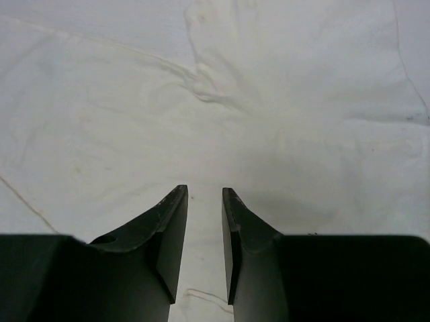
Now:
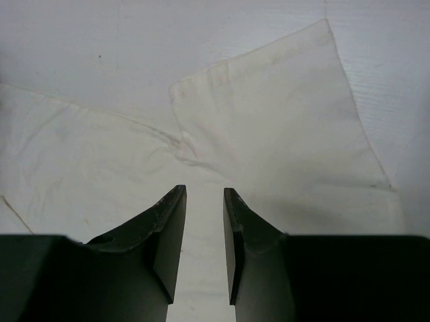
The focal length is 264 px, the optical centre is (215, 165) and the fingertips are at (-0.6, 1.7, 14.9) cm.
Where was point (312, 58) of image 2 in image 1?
out of view
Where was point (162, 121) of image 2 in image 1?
[174, 51]
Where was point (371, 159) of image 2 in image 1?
[410, 90]
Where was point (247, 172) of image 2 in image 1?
[273, 109]
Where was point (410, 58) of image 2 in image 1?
out of view
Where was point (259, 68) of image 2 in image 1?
out of view
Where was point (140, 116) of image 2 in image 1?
[148, 45]
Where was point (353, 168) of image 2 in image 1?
[388, 101]
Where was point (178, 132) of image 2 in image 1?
[193, 64]
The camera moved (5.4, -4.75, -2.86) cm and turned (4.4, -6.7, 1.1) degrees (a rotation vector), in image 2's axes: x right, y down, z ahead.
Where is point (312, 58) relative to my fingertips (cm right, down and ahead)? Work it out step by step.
Same point in image 1: out of view, so can't triangulate
Estimated depth: about 25.8 cm
Right of the camera = (x - centre x) * depth / focal length = (312 - 215) * 25.8 / 264 = 9.5 cm
Down from the camera = (y - centre y) * depth / focal length = (58 - 165) * 25.8 / 264 = -10.5 cm
Offset = (right, down, depth) - fingertips = (9.5, -10.5, 25.8) - (-0.6, 1.7, 14.9) = (10.1, -12.2, 10.9) cm
Between the fingers? no
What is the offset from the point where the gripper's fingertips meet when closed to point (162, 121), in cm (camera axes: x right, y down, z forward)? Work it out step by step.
Same point in image 1: (174, 51)
Lens distortion: small
Corrected for the turn = (174, 51) rotated by (-4.4, 6.7, -1.1) degrees = (204, 76)
Shift in y = 76 - 121 = -45 px
Pixels from centre = 76 - 165 = -89 px
Depth = (focal length * move down - pixels from centre * move ahead) / shift = (264 * (-4.75) - (-89) * (-2.86)) / (-45) = (-1254 - 254.54) / (-45) = -1508.54 / (-45) = 33.5 cm
Right of the camera = (x - centre x) * depth / focal length = (162 - 215) * 33.5 / 264 = -6.7 cm
Down from the camera = (y - centre y) * depth / focal length = (121 - 165) * 33.5 / 264 = -5.6 cm
Offset = (right, down, depth) - fingertips = (-6.7, -5.6, 33.5) - (-0.6, 1.7, 14.9) = (-6.1, -7.3, 18.6) cm
Between the fingers? no
